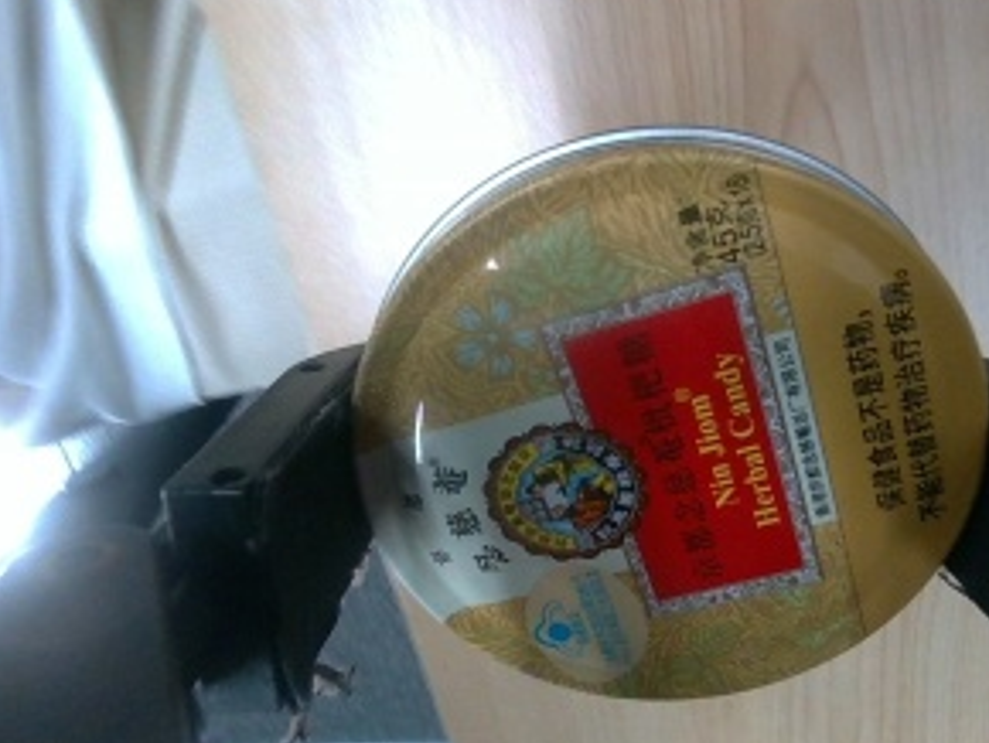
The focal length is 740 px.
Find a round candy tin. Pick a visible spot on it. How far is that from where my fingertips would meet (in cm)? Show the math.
Where the fingertips would meet: at (633, 400), depth ≈ 11.2 cm
Round candy tin: at (673, 386), depth ≈ 7.5 cm
Forward = object depth - fingertip depth = 7.5 - 11.2 = -3.7 cm
Right of the fingertips ≈ 0.1 cm
Down from the fingertips ≈ -0.4 cm
Total distance = √(forward² + right² + down²) = √((-3.7)² + 0.1² + (-0.4)²) = 3.7 cm
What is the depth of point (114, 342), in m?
0.246
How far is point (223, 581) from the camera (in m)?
0.066
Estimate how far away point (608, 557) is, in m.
0.082
